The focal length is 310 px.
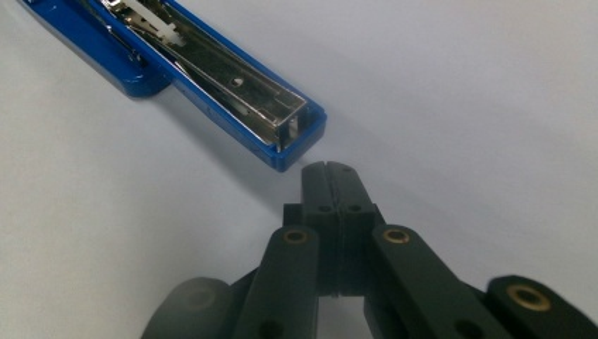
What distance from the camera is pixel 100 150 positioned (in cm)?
13.2

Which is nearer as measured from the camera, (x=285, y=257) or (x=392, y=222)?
(x=285, y=257)

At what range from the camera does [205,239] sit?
116 millimetres

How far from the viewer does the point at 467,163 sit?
0.425 feet

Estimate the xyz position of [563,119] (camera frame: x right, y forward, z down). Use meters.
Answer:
(0.120, 0.138, -0.023)

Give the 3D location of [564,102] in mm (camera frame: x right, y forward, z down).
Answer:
(124, 142, -31)

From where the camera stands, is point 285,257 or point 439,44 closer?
point 285,257

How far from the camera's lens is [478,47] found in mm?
157

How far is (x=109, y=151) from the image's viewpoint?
13.2cm

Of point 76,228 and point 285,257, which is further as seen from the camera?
point 76,228

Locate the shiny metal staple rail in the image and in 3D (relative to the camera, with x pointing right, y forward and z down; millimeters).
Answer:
[233, 85], at (-21, 101, -28)

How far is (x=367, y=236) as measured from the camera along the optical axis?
7.7 centimetres

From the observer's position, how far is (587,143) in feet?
0.435

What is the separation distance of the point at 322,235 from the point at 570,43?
0.178 m

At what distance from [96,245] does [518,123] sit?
0.184 metres

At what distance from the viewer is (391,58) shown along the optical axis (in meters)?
0.154

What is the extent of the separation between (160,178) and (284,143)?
62mm

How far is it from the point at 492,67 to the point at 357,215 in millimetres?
127
